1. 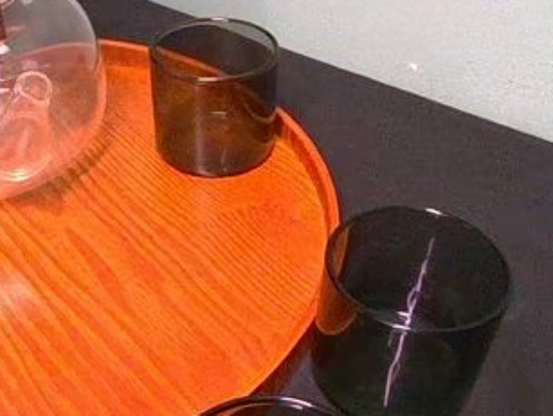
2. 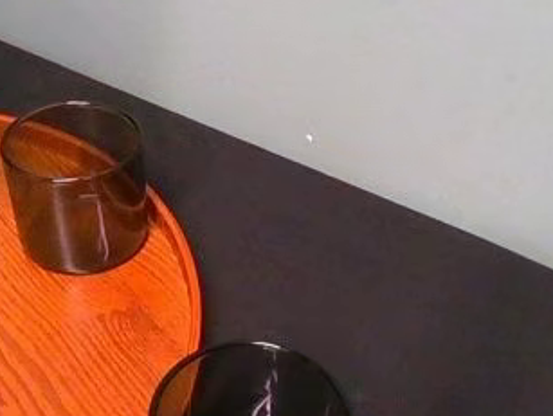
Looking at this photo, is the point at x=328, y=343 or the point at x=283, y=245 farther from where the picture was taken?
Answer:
That's the point at x=283, y=245.
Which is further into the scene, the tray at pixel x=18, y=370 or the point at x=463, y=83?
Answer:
The point at x=463, y=83 is the farther one.
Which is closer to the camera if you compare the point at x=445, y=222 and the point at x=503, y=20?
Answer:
That's the point at x=503, y=20.
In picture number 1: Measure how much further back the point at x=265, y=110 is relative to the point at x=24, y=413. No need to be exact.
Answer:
Roughly 114 millimetres.
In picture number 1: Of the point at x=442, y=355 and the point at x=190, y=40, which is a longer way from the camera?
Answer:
The farther one is the point at x=190, y=40.
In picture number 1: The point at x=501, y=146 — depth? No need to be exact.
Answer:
Somewhere near 417 millimetres.
